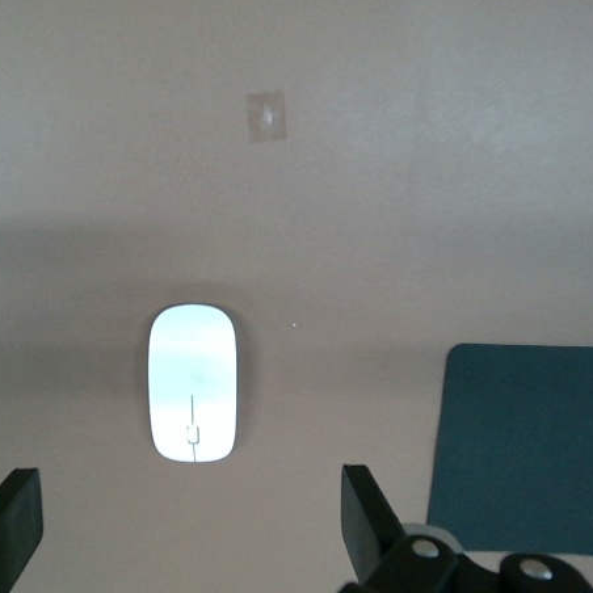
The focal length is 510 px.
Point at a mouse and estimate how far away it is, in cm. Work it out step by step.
Position in the image: (192, 383)
Edge pixels: (192, 305), (192, 462)
Apparent size = 462 - 305 = 157 px
True size: about 11.1 cm
Distance from the camera = focal length * true size / apparent size = 510 * 11.1 / 157 = 36.1 cm
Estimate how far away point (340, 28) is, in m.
0.307
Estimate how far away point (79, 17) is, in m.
0.307
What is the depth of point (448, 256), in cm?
33.4
